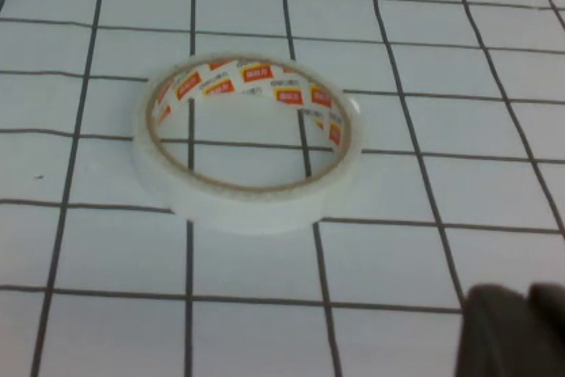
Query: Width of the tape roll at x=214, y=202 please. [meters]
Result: I'd estimate 0.092 m.
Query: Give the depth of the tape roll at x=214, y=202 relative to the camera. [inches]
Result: Roughly 12.2 in from the viewpoint.
